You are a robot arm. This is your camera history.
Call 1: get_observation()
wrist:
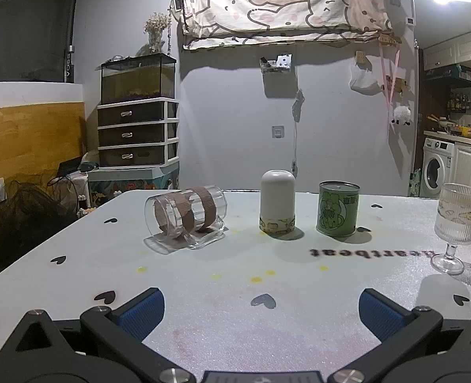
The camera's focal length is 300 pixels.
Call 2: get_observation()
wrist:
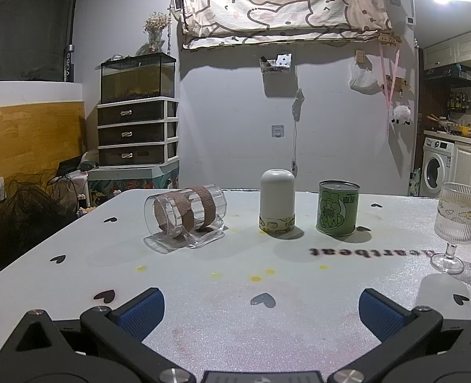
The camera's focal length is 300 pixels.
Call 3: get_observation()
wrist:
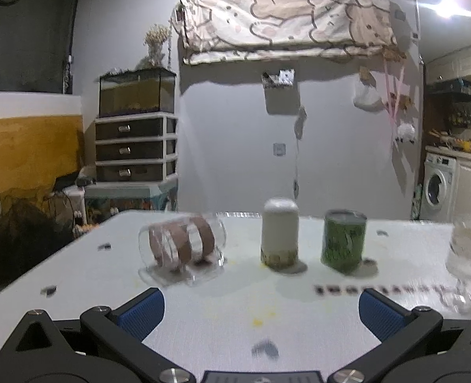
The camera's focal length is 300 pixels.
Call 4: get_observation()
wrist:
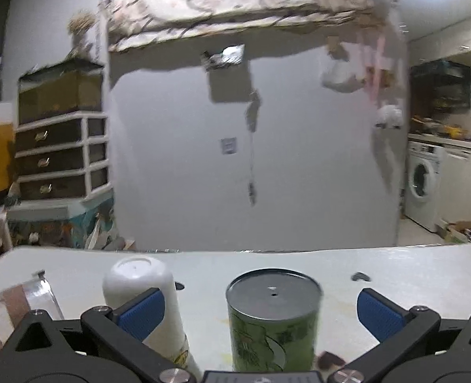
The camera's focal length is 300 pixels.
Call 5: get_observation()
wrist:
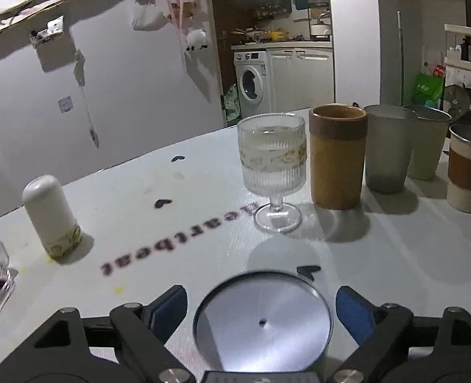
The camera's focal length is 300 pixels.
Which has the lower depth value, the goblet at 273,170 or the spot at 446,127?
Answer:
goblet at 273,170
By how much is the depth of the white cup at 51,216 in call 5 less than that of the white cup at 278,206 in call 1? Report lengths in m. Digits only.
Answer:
0.164
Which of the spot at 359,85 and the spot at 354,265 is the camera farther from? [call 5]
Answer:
spot at 359,85
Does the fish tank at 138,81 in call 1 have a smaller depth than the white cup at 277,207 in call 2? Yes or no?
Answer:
No.
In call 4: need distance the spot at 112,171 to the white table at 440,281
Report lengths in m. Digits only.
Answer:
1.105
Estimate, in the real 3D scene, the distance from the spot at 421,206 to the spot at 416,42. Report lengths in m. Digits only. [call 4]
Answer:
1.741
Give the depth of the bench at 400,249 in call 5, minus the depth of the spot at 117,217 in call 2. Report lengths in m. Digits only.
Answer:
-0.329
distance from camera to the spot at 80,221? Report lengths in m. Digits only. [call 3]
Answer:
1.102
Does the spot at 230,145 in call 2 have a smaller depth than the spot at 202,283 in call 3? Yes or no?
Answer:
No.
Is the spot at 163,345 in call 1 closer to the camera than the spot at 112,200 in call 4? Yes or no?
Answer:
Yes.
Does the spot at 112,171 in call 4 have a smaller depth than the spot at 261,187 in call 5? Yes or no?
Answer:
No.
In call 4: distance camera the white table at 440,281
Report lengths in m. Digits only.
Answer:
0.325
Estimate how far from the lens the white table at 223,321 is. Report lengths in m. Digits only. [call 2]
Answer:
0.281
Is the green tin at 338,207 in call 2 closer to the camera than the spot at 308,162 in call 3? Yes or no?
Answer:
Yes.
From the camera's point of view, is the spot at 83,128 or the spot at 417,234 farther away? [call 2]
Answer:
spot at 83,128
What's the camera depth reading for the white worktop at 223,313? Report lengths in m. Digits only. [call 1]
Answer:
0.295
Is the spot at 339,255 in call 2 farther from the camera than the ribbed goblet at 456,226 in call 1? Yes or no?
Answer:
Yes.
